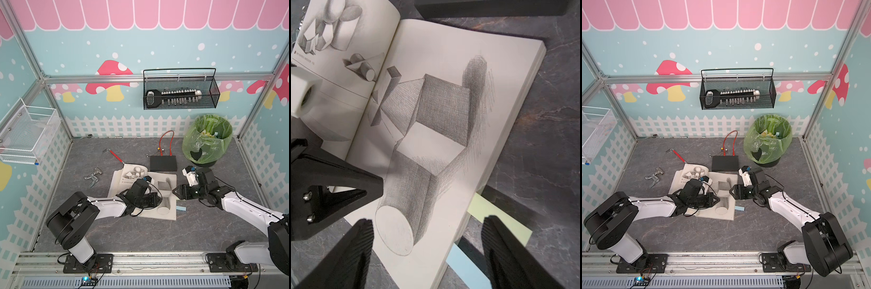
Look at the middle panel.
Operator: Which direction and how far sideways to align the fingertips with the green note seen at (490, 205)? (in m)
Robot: For the green note seen at (490, 205): 0.056 m to the right.
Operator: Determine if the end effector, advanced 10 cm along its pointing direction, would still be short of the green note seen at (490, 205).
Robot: No.
